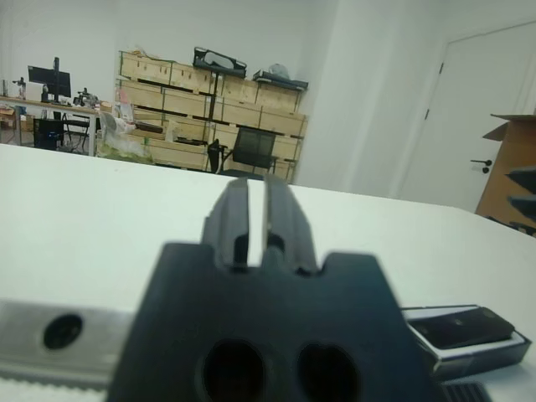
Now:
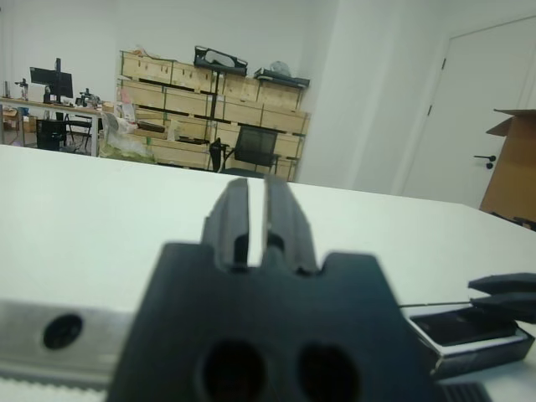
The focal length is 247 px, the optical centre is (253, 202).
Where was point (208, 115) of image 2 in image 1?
[206, 116]
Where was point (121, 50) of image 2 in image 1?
[120, 50]
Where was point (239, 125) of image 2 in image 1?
[237, 126]
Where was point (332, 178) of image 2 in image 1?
[330, 181]
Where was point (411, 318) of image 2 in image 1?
[409, 322]
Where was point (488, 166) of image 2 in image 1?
[484, 170]
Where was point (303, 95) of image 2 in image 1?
[301, 98]
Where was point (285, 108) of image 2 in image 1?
[283, 110]
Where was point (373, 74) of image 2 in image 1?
[371, 78]
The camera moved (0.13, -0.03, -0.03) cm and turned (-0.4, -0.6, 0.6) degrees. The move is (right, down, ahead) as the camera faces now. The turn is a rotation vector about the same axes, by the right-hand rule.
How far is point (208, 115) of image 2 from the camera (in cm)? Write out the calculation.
Same point in image 1: (206, 116)
Lens distortion: small
Corrected for the turn = (206, 116) rotated by (0.4, 0.6, -0.6) degrees = (208, 115)
Disparity in x = 208 - 208 = 0 px, too small to triangulate
Depth ≈ 284.3 cm
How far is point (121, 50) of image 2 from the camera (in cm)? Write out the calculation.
Same point in image 1: (120, 50)
Lens distortion: small
Corrected for the turn = (120, 50) rotated by (0.4, 0.6, -0.6) degrees = (121, 50)
Disparity in x = 121 - 121 = 0 px, too small to triangulate
Depth ≈ 264.1 cm
